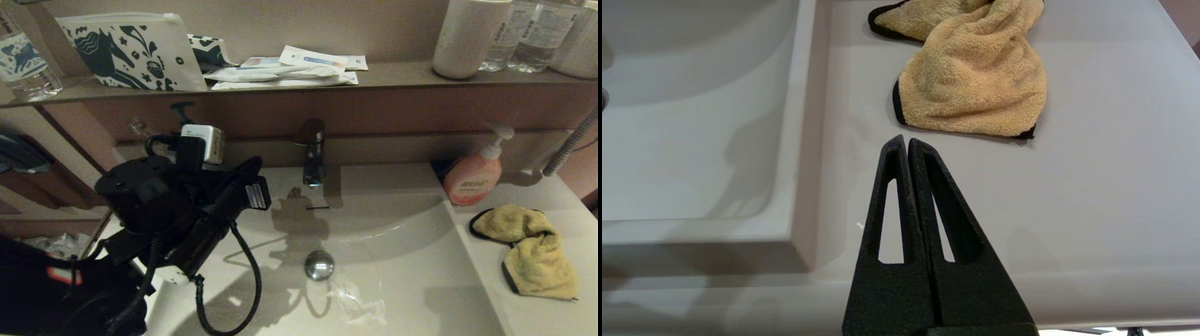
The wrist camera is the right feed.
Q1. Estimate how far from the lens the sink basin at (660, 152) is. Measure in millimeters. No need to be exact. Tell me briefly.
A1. 346 mm or so.

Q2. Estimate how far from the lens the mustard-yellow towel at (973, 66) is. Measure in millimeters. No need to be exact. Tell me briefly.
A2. 309 mm or so.

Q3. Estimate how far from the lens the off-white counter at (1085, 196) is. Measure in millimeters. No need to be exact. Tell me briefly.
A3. 289 mm or so.

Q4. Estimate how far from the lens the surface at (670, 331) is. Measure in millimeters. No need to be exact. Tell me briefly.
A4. 232 mm or so.

